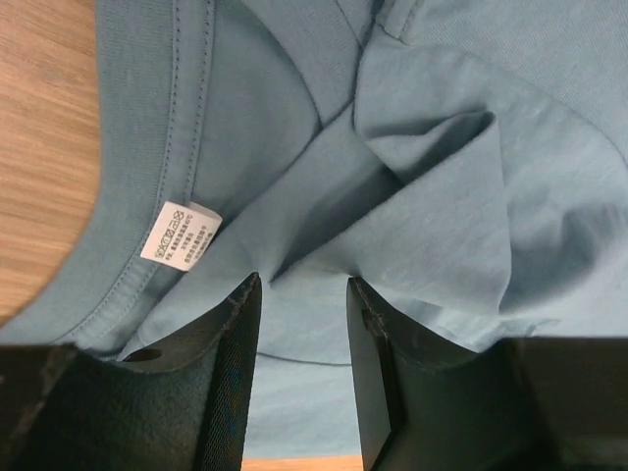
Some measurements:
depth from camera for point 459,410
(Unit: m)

The camera is 0.049 metres from point 459,410.

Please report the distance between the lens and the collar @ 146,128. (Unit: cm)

Around 12.0 centimetres.

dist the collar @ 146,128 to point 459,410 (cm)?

Approximately 11.5 centimetres.

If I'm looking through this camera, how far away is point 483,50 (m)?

Approximately 0.133 metres.

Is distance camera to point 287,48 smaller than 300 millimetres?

Yep

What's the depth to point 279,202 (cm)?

About 14.6 centimetres.

